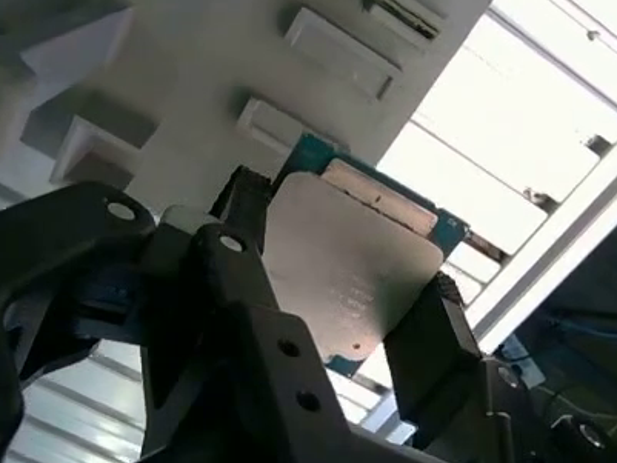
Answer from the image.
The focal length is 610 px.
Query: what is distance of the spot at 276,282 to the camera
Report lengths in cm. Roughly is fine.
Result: 15 cm
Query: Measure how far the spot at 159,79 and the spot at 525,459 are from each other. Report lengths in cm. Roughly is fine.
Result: 26 cm
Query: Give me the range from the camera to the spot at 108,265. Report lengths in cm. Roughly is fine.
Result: 10 cm
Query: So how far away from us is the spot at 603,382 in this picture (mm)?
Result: 1345 mm
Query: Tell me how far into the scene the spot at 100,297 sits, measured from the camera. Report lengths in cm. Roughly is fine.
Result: 10 cm
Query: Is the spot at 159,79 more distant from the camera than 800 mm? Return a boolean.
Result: false
